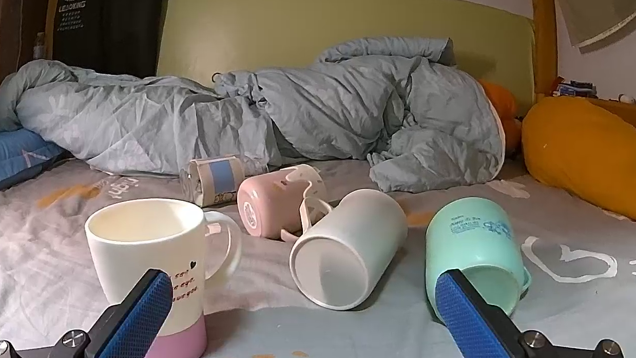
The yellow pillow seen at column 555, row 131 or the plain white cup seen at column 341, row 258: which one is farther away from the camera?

The yellow pillow is the more distant one.

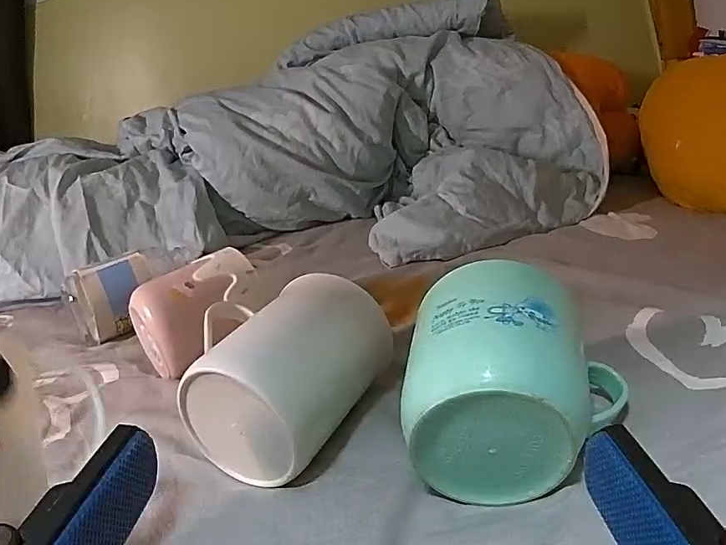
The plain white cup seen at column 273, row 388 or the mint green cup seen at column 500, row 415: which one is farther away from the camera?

The plain white cup is the more distant one.

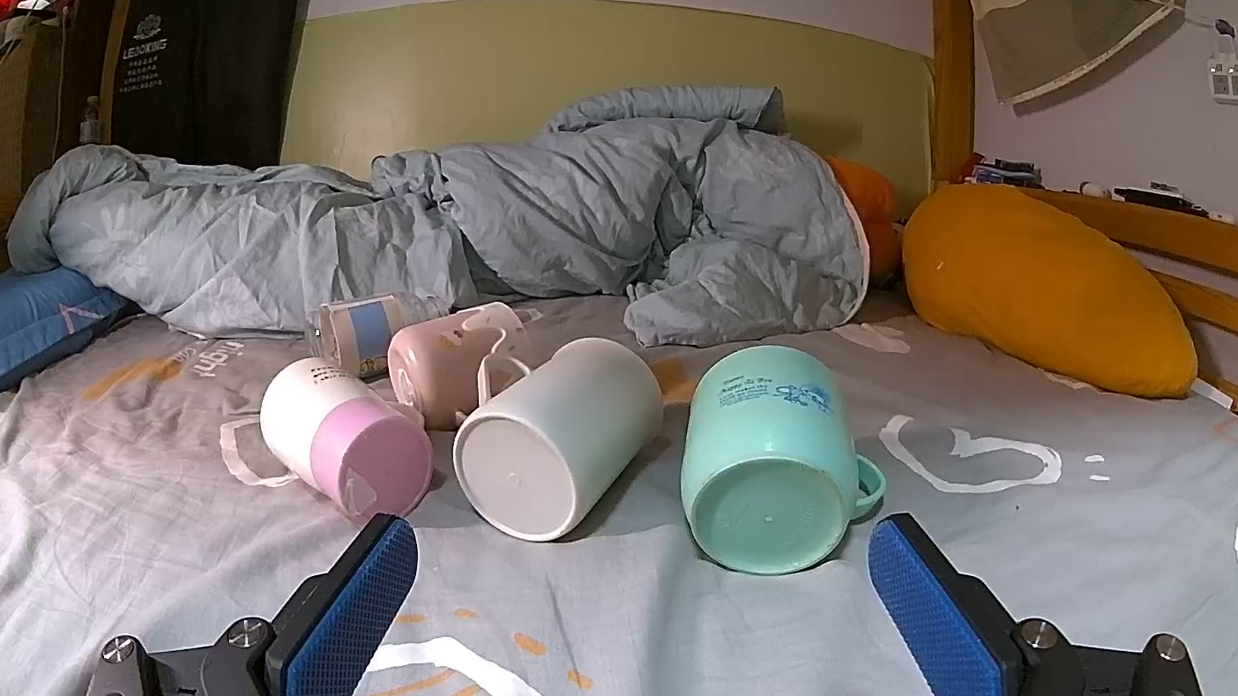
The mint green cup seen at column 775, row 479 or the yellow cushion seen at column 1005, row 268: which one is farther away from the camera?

The yellow cushion is the more distant one.

